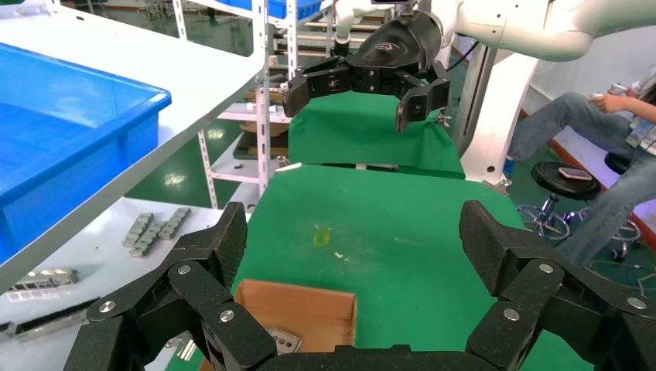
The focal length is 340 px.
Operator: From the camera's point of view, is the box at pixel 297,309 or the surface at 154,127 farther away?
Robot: the box at pixel 297,309
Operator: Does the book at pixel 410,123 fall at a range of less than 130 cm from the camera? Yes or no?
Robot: book not visible
